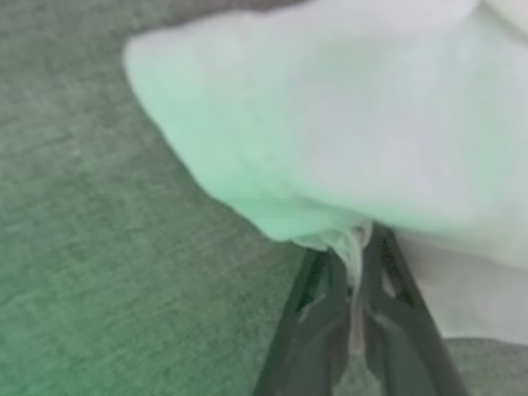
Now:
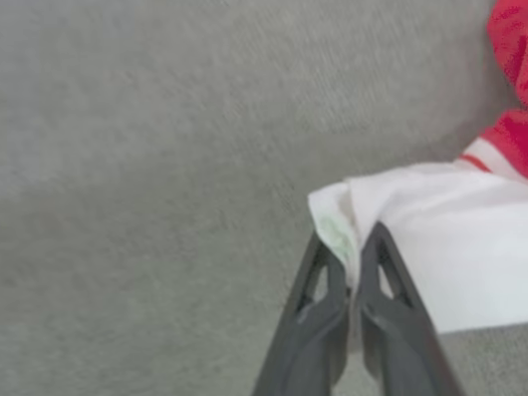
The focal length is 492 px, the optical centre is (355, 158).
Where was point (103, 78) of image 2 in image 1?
out of view
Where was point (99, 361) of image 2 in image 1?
out of view
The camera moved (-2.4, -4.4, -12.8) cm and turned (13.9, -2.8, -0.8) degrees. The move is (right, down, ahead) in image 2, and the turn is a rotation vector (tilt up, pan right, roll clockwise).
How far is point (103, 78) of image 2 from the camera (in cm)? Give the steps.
In image 1: out of view, so can't triangulate
Depth ≈ 19.9 cm
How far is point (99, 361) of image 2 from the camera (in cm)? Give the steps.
In image 1: out of view, so can't triangulate
Depth ≈ 18.4 cm
